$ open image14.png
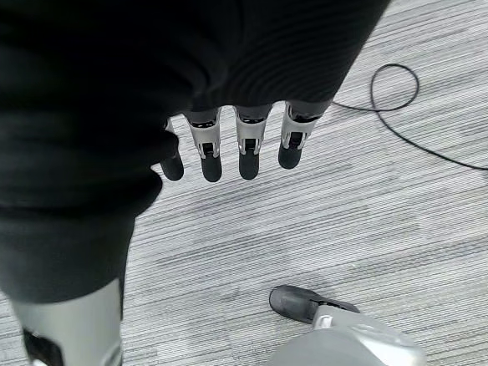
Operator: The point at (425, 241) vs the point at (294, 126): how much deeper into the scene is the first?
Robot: about 18 inches
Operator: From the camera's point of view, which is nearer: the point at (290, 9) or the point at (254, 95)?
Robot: the point at (290, 9)
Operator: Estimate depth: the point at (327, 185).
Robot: about 25 inches
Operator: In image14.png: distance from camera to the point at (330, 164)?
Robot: about 25 inches
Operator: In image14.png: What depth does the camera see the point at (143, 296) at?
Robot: about 25 inches
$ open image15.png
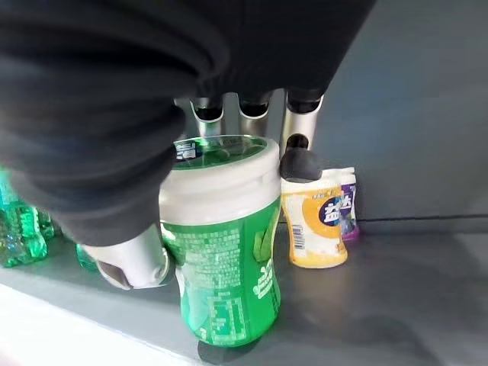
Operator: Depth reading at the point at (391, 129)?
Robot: about 11 inches
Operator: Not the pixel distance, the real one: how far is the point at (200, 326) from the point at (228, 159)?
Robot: about 3 inches
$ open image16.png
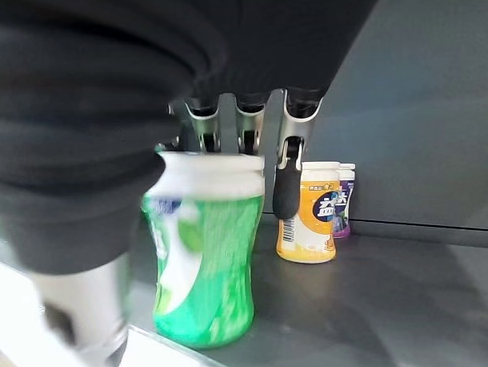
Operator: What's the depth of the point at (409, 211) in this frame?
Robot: about 12 inches
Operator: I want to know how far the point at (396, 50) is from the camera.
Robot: about 11 inches
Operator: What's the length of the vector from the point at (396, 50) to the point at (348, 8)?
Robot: about 11 inches
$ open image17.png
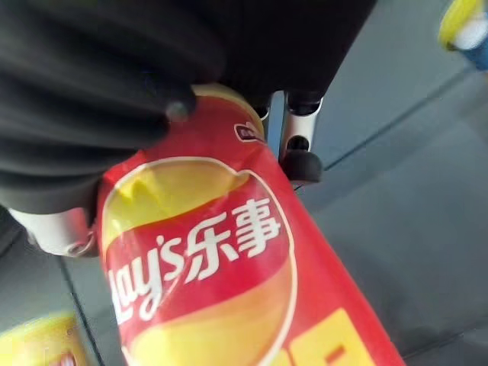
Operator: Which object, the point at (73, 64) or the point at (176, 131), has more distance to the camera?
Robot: the point at (176, 131)
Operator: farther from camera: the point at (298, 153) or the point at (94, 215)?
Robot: the point at (298, 153)
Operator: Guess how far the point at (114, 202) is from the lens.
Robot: about 3 inches
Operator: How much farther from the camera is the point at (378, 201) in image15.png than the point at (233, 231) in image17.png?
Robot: 9 inches
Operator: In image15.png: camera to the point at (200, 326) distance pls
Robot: about 5 inches
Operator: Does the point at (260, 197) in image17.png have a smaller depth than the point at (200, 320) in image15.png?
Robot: yes
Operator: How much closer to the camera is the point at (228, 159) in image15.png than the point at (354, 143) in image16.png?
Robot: 9 inches
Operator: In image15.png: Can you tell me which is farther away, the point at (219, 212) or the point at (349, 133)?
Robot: the point at (349, 133)
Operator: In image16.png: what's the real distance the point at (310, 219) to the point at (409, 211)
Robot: about 6 inches
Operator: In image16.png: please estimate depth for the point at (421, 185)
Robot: about 11 inches
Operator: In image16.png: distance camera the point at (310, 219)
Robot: about 9 inches
